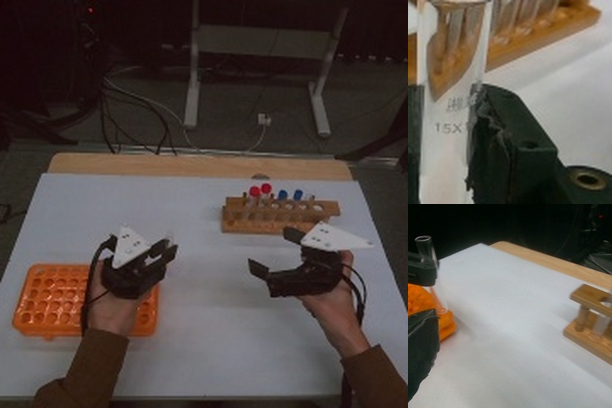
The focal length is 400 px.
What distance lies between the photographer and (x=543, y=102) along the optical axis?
1.120 feet

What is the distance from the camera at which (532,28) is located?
0.398 metres

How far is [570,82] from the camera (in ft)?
1.217

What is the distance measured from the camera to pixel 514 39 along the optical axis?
0.383m

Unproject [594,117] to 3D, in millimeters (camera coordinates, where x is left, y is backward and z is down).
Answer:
(-64, -342, 12)

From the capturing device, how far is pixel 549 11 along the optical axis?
1.353 feet

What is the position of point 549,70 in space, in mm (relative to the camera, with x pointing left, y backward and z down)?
(-33, -379, -29)

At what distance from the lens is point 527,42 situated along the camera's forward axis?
383mm

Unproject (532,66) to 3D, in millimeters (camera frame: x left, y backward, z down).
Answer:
(-19, -377, -32)

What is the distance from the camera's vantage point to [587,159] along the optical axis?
304 mm

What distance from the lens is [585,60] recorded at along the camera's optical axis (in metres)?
0.401

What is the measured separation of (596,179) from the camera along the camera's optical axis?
7.7 centimetres
